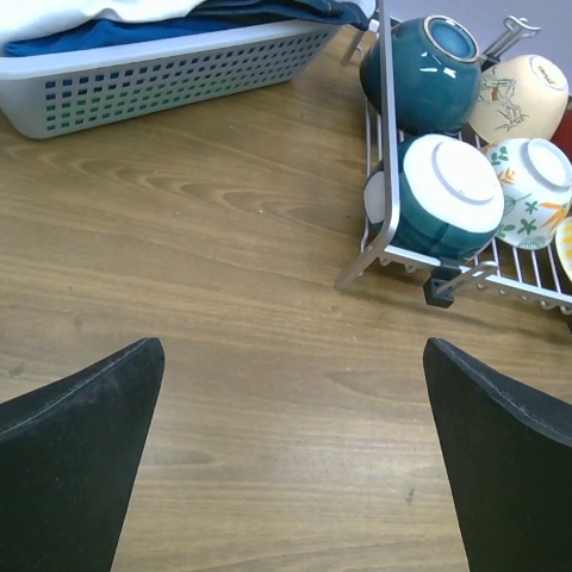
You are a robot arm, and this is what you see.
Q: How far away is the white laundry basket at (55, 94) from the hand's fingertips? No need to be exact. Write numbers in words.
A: twenty-seven centimetres
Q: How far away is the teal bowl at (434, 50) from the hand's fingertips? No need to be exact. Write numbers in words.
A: thirty-seven centimetres
